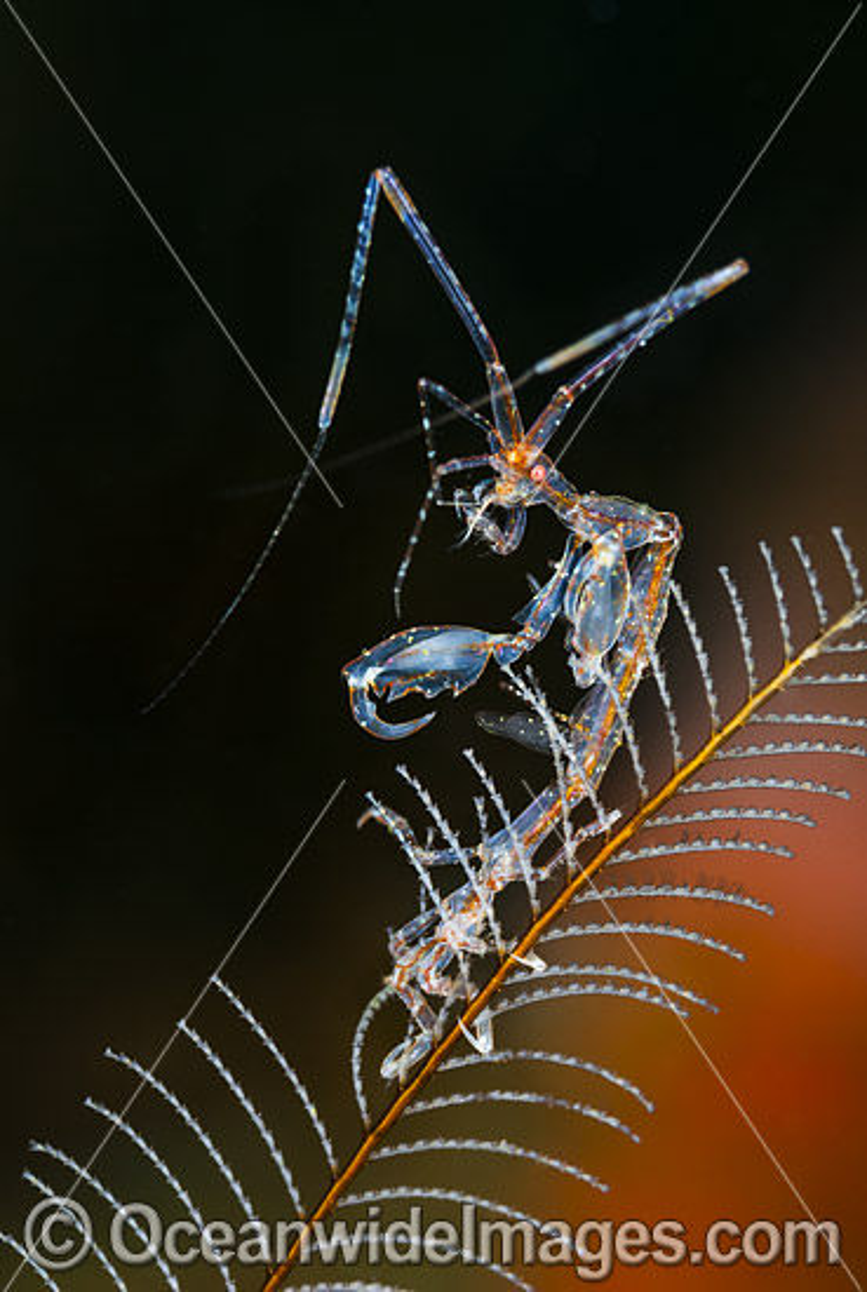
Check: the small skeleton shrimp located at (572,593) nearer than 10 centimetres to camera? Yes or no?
Yes
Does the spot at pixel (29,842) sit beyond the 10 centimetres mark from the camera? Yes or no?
No
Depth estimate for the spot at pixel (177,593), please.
5.8 centimetres
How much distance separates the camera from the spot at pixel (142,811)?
5.9 centimetres
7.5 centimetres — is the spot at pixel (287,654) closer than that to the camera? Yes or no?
Yes
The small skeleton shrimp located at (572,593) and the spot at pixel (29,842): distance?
1.9 centimetres
